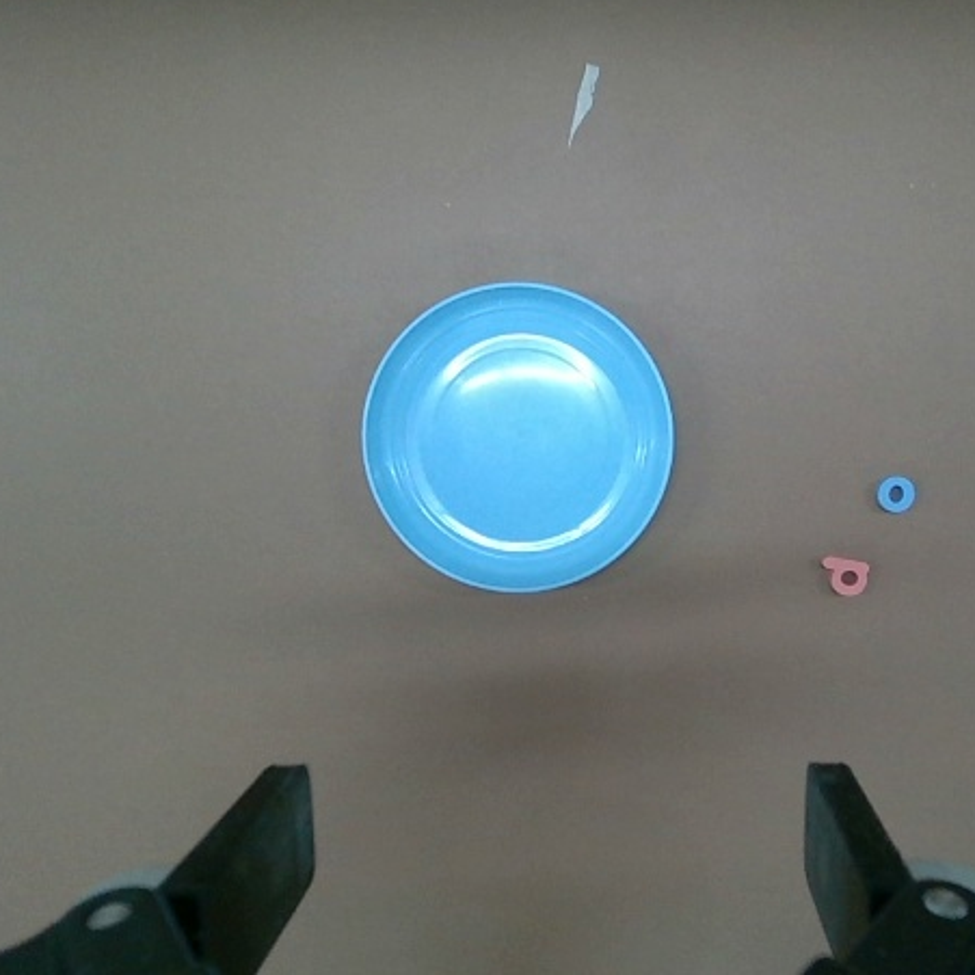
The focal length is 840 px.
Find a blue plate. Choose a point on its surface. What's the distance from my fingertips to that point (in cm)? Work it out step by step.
Where the fingertips would meet: pixel (561, 782), depth ~ 16.4 cm
Blue plate: pixel (517, 429), depth ~ 55.1 cm
Ahead = object depth - fingertip depth = 55.1 - 16.4 = 38.7 cm
Right of the fingertips ~ -5.3 cm
Down from the fingertips ~ -8.6 cm
Distance = sqrt(ahead**2 + right**2 + down**2) = sqrt(38.7**2 + (-5.3)**2 + (-8.6)**2) = 40.0 cm
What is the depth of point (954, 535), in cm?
57.4
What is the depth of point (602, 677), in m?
0.57
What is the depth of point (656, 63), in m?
0.55
